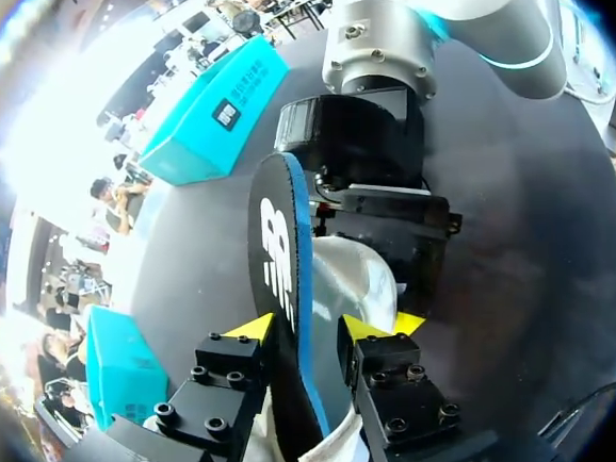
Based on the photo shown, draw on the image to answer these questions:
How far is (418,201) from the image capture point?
0.12 meters

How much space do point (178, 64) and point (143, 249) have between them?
229.74 inches

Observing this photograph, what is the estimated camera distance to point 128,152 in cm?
329.7

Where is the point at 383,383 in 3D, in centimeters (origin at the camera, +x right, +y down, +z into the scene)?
(2.6, 5.2, 6.1)

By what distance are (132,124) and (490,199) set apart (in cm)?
559.5

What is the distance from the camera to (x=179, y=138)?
30.7 cm

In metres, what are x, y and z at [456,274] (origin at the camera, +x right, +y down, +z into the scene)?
(0.128, 0.037, 0.162)

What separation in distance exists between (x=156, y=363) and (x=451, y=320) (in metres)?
0.50

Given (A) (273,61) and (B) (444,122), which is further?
(A) (273,61)

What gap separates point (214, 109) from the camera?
0.35m

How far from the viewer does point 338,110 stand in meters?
0.09

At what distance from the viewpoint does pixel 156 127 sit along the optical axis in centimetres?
102.3

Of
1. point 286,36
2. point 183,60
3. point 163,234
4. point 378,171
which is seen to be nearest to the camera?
point 378,171

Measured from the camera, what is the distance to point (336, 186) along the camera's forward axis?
12.7 centimetres

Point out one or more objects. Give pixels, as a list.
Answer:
- blue insole (284, 258)

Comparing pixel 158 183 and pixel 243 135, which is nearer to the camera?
pixel 243 135

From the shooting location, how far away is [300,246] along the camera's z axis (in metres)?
0.08

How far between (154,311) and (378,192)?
512mm
